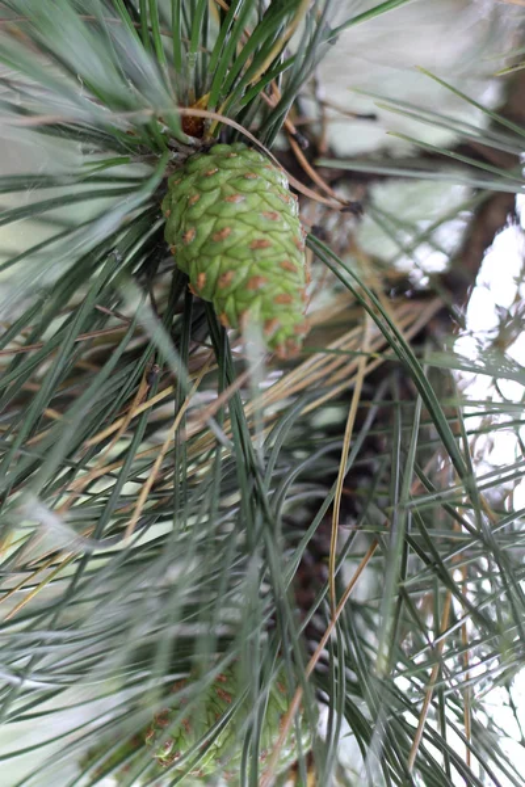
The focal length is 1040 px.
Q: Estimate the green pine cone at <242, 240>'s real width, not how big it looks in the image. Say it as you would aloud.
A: Four centimetres.
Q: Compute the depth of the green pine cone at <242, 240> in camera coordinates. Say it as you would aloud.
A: Thirty-four centimetres.
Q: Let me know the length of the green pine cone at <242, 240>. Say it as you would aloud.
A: Seven centimetres.
